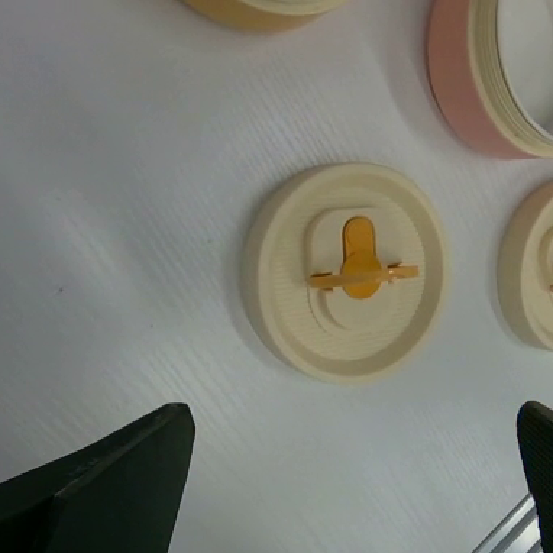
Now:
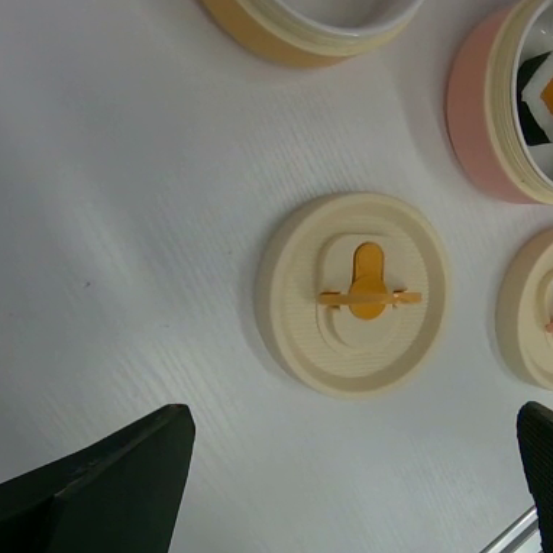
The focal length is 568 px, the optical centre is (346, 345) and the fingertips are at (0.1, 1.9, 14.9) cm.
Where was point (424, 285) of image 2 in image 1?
[420, 257]
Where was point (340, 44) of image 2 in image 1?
[307, 1]
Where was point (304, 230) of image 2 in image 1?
[287, 210]
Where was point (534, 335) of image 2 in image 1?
[539, 297]
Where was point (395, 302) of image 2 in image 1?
[390, 278]
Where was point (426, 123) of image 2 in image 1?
[406, 79]
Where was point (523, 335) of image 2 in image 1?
[527, 298]
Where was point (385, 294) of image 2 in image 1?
[380, 271]
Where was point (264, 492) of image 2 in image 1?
[270, 485]
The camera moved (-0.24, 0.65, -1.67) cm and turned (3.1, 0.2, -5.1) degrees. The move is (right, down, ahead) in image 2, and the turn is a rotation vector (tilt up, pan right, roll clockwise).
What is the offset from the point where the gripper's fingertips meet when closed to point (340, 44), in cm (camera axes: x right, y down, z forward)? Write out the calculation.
Match in image 1: (307, 1)
Lens distortion: small
With the camera's turn undone = (307, 1) rotated by (-3.1, -0.2, 5.1) degrees = (335, 40)
Disparity in x = 335 - 340 = -5 px, too small to triangulate
Estimated depth ≈ 24.6 cm
Right of the camera ≈ -0.2 cm
Down from the camera ≈ -13.2 cm
Offset = (right, down, depth) - fingertips = (-0.2, -13.2, 24.6) - (0.1, 1.9, 14.9) = (-0.3, -15.1, 9.7) cm
Is that point where the fingertips would close? no
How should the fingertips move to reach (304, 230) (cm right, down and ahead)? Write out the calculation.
Match in image 1: (287, 210)
Lens distortion: small
With the camera's turn undone = (287, 210) rotated by (-3.1, -0.2, 5.1) degrees = (296, 237)
Disparity in x = 296 - 304 = -8 px, too small to triangulate
Estimated depth ≈ 28.9 cm
Right of the camera = (x - centre x) × depth / focal length = (304 - 346) × 28.9 / 568 = -2.1 cm
Down from the camera = (y - centre y) × depth / focal length = (230 - 345) × 28.9 / 568 = -5.9 cm
Offset = (right, down, depth) - fingertips = (-2.1, -5.9, 28.9) - (0.1, 1.9, 14.9) = (-2.2, -7.8, 14.0) cm
Is that point where the fingertips would close? no
